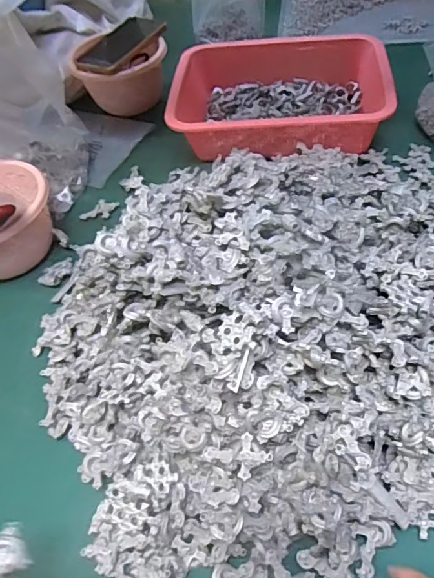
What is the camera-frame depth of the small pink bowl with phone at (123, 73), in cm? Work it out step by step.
Edges: (67, 61), (162, 60)
Actual size across the line of sight ≈ 15.3 cm
Apparent size = √((162 − 67)² + (61 − 60)²) = 95 px
Focal length ≈ 480 px
Distance from the camera = focal length × actual size ÷ apparent size = 480 × 15.3 ÷ 95 = 77.3 cm
